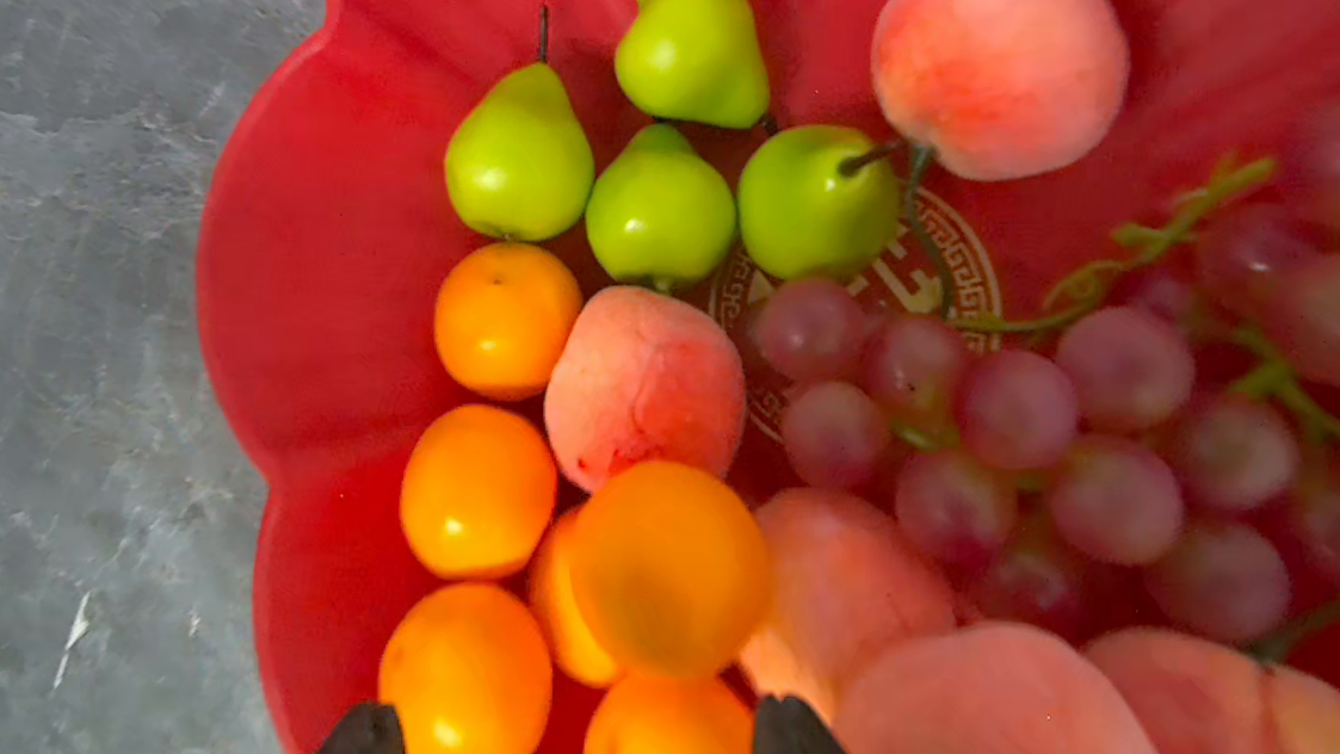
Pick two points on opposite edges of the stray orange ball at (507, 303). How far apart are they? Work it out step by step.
Physical size ~ 3.1 cm
Edge pixels: (470, 389), (533, 246)
Size in pixels = sqrt((533 - 470)**2 + (389 - 246)**2) = 156 px
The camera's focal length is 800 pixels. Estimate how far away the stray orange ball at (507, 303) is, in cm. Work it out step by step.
Depth = focal length * physical size / size in pixels = 800 * 3.1 / 156 = 15.9 cm
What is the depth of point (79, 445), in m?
0.233
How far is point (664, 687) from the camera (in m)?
0.138
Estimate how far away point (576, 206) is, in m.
0.167
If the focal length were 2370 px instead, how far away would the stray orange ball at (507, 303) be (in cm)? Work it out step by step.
Depth = focal length * physical size / size in pixels = 2370 * 3.1 / 156 = 47.1 cm
